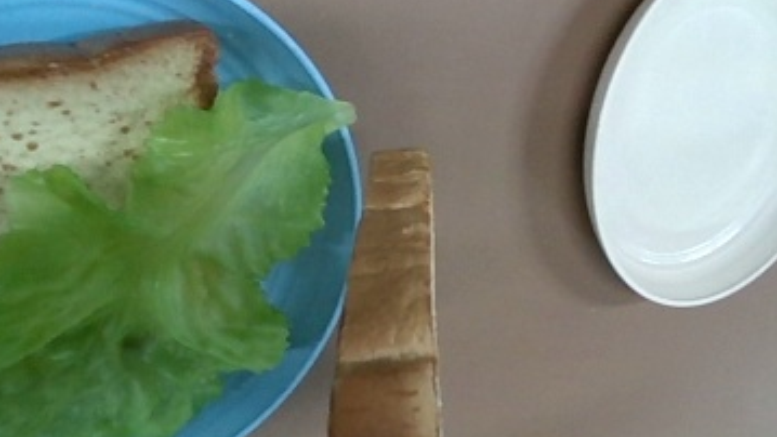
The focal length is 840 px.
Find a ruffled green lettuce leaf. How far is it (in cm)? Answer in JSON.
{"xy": [122, 277], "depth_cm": 26.2}
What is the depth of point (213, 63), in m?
0.28
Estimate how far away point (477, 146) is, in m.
0.38
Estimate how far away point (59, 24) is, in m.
0.26
